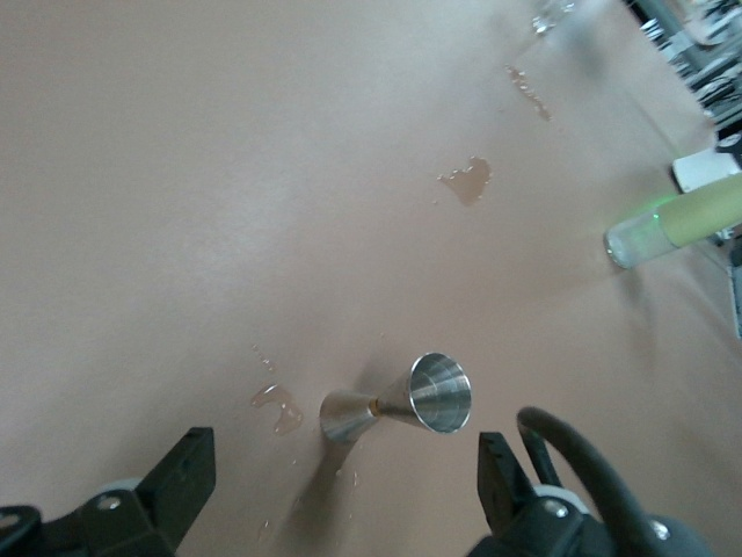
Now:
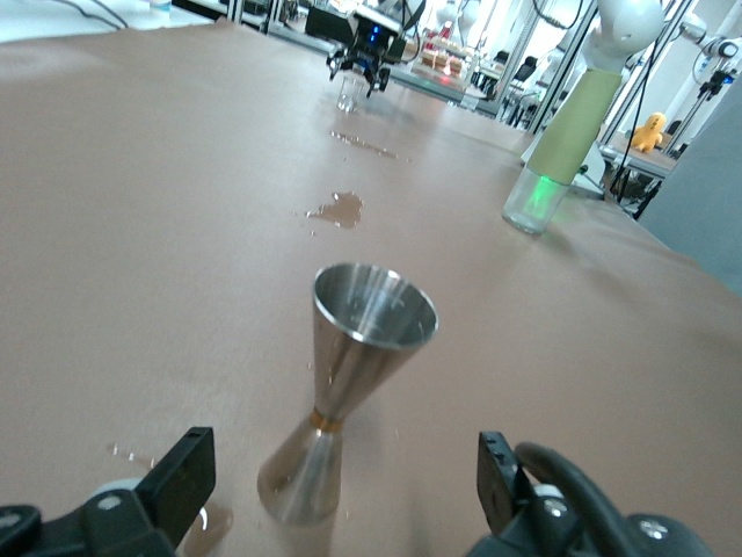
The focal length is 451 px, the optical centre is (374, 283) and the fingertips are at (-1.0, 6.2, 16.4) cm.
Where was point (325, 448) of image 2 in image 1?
[369, 419]
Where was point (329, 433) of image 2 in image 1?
[375, 416]
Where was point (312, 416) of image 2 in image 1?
[371, 400]
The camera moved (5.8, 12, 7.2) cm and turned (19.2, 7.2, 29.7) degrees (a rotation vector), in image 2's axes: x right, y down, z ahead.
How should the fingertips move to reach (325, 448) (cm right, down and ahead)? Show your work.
Same point in image 1: (369, 419)
Lens distortion: small
Corrected for the turn = (369, 419) rotated by (-19.2, -7.2, -29.7) degrees = (432, 599)
Disparity in y = 599 - 448 = 151 px
Pixels from centre = 599 - 283 = 316 px
Depth = (focal length * move down - pixels from centre * move ahead) / disparity = (451 * 12 - 316 * 7.2) / 151 = (5412 - 2275.2) / 151 = 3136.8 / 151 = 20.8 cm
Right of the camera = (x - centre x) * depth / focal length = (325 - 374) * 20.8 / 451 = -2.3 cm
Down from the camera = (y - centre y) * depth / focal length = (448 - 283) * 20.8 / 451 = 7.6 cm
Offset = (right, down, depth) - fingertips = (-2.3, 7.6, 20.8) - (-1.0, 6.2, 16.4) = (-1.3, 1.4, 4.4) cm
Between the fingers? no
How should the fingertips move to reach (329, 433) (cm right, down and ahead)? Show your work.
Same point in image 1: (375, 416)
Lens distortion: small
Corrected for the turn = (375, 416) rotated by (-19.2, -7.2, -29.7) degrees = (436, 591)
Disparity in y = 591 - 433 = 158 px
Pixels from centre = 591 - 283 = 308 px
Depth = (focal length * move down - pixels from centre * move ahead) / disparity = (451 * 12 - 308 * 7.2) / 158 = (5412 - 2217.6) / 158 = 3194.4 / 158 = 20.2 cm
Right of the camera = (x - centre x) * depth / focal length = (329 - 374) * 20.2 / 451 = -2.0 cm
Down from the camera = (y - centre y) * depth / focal length = (433 - 283) * 20.2 / 451 = 6.7 cm
Offset = (right, down, depth) - fingertips = (-2.0, 6.7, 20.2) - (-1.0, 6.2, 16.4) = (-1.0, 0.5, 3.8) cm
Between the fingers? no
